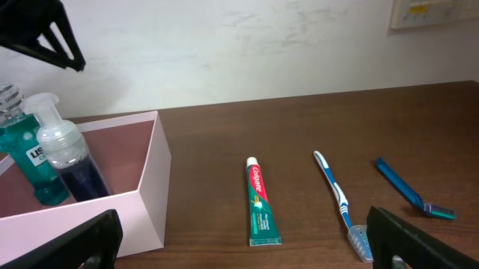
Using screen coordinates where y increases downward, is the dy needed to move a cursor from the toothpaste tube to the teal mouthwash bottle near (19, 124) positive or negative?
(A) negative
(B) positive
=> (A) negative
In Hebrew reading order, which of the toothpaste tube or the teal mouthwash bottle near (19, 124) would be read last?
(A) the toothpaste tube
(B) the teal mouthwash bottle
=> (B) the teal mouthwash bottle
If the gripper visits the teal mouthwash bottle near (19, 124) and then comes home, is the outward part of the trip rightward as seen from the wrist camera?
(A) no
(B) yes
=> (A) no
